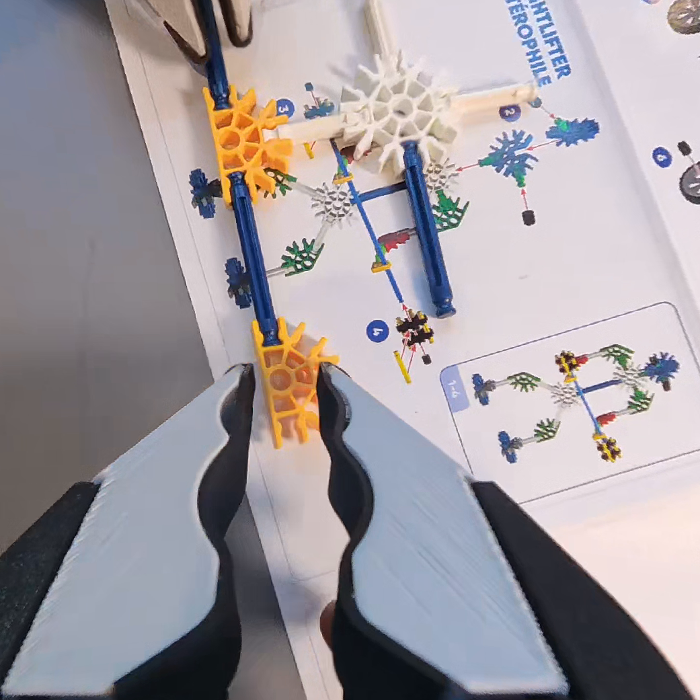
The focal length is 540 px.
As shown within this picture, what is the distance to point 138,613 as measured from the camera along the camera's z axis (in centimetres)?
6.4

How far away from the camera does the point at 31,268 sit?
16.3 centimetres

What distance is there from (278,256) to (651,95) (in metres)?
0.13

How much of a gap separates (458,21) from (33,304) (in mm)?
164

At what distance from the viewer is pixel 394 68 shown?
18.7 cm

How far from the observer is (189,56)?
0.589ft

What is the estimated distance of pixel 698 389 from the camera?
0.18m

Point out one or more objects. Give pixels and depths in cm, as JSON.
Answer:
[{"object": "loose-ended blue rod", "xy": [426, 229], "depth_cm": 17.5}]

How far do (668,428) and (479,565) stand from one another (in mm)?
121

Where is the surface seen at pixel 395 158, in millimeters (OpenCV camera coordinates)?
(12, -57, 184)

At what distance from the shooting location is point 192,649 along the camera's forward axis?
0.06 meters

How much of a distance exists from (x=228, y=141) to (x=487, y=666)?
0.530 feet

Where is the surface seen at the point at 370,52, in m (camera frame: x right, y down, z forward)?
(0.004, -0.092, 0.193)

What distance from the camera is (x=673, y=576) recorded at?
0.16 metres

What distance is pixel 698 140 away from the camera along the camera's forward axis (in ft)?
0.64
